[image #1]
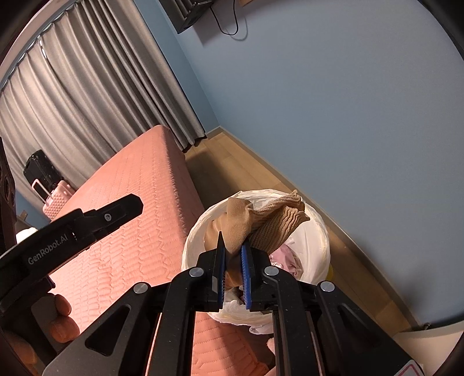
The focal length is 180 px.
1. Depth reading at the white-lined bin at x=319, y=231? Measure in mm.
255 mm
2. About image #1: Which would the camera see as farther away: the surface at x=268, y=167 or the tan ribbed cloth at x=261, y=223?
the surface at x=268, y=167
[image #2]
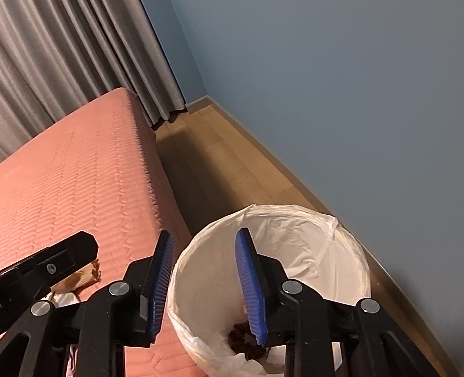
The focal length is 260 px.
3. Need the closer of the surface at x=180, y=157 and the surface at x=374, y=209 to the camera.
the surface at x=374, y=209
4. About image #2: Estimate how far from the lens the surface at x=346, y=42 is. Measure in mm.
440 mm
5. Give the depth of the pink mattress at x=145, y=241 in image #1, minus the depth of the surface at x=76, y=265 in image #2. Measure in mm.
281 mm
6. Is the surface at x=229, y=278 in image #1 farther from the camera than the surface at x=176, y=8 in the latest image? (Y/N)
N
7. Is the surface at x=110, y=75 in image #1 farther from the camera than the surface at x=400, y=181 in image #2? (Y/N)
Y
